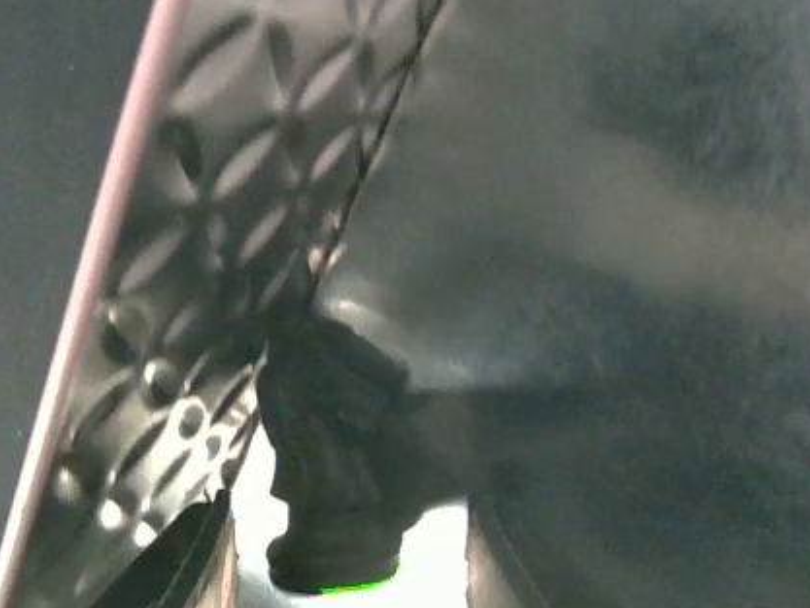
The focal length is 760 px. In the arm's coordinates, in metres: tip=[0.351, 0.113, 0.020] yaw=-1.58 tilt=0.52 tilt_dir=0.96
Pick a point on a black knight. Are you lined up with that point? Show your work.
Black knight: pixel (335, 457)
Where the gripper would land: (356, 533)
Gap right in the picture: about -0.004 m
Gap up in the picture: about 0.008 m
Picture right, in the arm's axes = (cos(yaw), sin(yaw)) = (cos(-1.58), sin(-1.58)) = (-0.009, -1.000)
Picture up, in the arm's axes = (-sin(yaw), cos(yaw)) = (1.000, -0.009)
Move = gap right * picture right + gap up * picture up = -0.004 * (-0.009, -1.000) + 0.008 * (1.000, -0.009) = (0.008, 0.004) m
Target = tip + move = (0.351, 0.113) + (0.008, 0.004) = (0.359, 0.117) m
Length of the move = sqrt(0.008^2 + 0.004^2) = 0.009 m
Lined up (within 0.02 m)? 0.009 < 0.02, so yes
